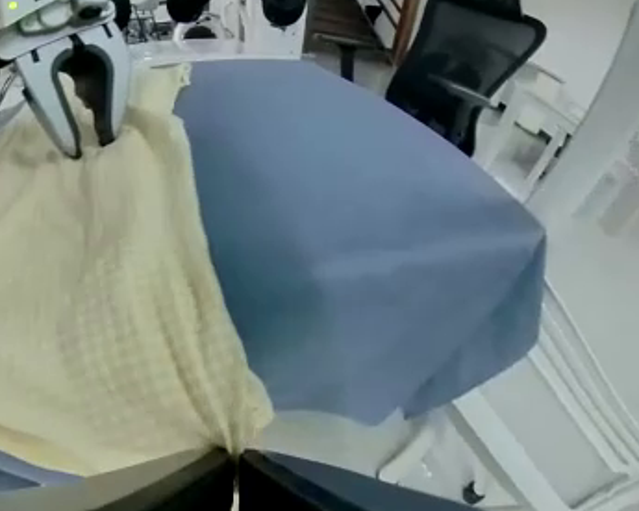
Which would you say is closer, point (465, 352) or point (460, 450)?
point (465, 352)

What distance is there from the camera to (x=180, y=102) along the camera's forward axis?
323 mm

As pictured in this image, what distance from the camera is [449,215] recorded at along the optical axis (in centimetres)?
23.3

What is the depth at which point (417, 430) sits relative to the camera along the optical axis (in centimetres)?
68.0

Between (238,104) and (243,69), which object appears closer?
(238,104)

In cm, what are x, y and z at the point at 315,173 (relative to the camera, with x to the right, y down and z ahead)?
(-0.2, -6.6, 23.2)

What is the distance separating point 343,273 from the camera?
166 mm

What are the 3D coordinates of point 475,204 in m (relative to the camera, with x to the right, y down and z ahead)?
(0.144, -0.050, 0.263)

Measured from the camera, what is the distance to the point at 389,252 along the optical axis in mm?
180

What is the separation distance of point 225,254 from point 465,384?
0.363 metres

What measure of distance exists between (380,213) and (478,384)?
0.299 metres

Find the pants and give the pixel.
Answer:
(78, 311)

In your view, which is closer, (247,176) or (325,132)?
(247,176)

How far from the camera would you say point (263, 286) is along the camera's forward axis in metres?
0.151

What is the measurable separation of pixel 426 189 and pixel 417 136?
0.463 feet

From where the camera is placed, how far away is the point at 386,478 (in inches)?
22.79

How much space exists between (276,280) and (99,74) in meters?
0.251

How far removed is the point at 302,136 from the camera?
0.284 m
